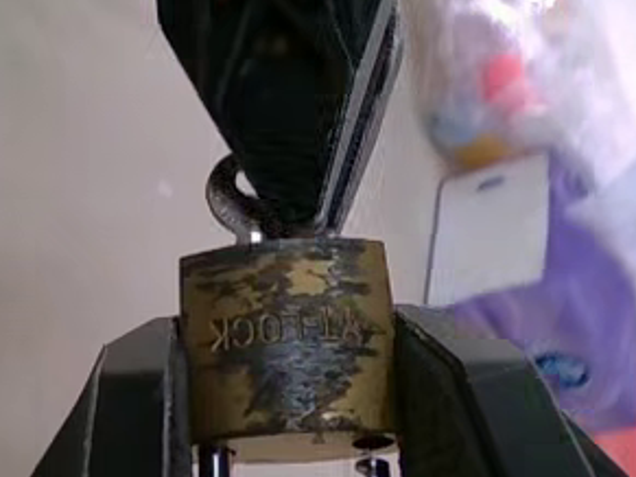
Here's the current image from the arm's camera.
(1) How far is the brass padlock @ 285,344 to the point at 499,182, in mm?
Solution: 334 millimeters.
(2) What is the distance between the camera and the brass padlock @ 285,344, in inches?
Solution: 3.6 inches.
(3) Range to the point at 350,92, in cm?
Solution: 10.3 centimeters.
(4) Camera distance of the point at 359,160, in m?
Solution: 0.111 meters.
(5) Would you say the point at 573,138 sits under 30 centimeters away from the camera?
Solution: No.
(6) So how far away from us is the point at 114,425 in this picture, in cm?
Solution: 7.2 centimeters.
